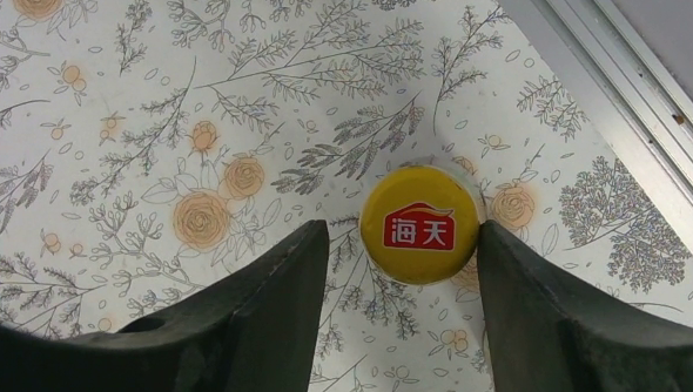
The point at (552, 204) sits 30.9cm from the camera.
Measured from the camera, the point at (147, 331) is 7.5cm away.
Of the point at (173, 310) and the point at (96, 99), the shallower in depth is the point at (173, 310).
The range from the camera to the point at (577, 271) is 30.6cm.
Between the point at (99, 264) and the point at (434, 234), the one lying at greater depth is the point at (99, 264).
